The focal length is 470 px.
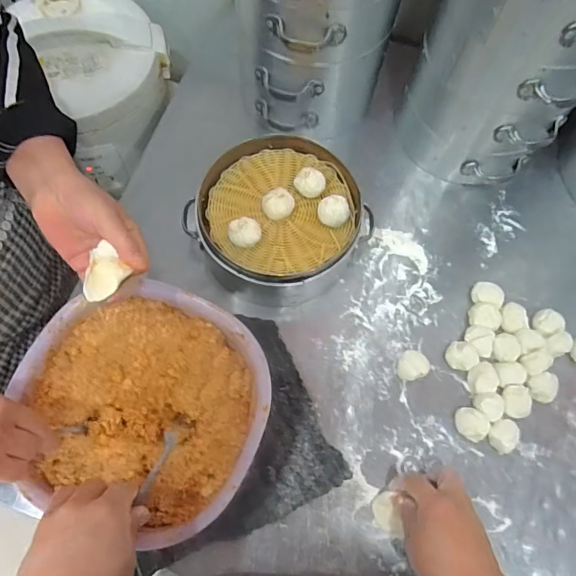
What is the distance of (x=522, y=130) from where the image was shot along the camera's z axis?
604 millimetres

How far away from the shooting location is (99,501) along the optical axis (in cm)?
31.6

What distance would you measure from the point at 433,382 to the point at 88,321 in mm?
389

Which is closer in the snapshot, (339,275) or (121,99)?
(339,275)

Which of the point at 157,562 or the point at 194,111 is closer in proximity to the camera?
the point at 157,562

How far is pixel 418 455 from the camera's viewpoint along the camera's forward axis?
52.2 cm

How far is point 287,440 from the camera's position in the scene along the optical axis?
1.684ft

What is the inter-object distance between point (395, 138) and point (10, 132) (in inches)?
19.90

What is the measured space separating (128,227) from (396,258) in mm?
341

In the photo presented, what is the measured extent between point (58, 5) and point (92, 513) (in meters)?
0.740

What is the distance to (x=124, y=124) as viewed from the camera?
0.703 m

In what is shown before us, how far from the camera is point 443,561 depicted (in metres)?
0.404

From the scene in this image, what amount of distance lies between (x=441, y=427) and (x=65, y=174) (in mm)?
465

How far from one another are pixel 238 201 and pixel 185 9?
479mm

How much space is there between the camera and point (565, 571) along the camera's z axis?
1.597 ft

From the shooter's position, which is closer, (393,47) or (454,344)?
(454,344)

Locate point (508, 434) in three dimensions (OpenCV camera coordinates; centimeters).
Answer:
(23.7, 15.9, 51.9)

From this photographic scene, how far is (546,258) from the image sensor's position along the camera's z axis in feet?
2.746

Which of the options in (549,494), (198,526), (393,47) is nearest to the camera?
(198,526)

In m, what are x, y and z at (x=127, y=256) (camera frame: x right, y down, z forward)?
(-0.141, -0.027, 0.406)

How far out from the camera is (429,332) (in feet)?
1.903

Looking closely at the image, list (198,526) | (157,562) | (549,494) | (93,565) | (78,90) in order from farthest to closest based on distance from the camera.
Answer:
(78,90), (549,494), (157,562), (198,526), (93,565)

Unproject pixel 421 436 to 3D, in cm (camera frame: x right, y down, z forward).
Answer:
(14.9, 16.6, 53.0)
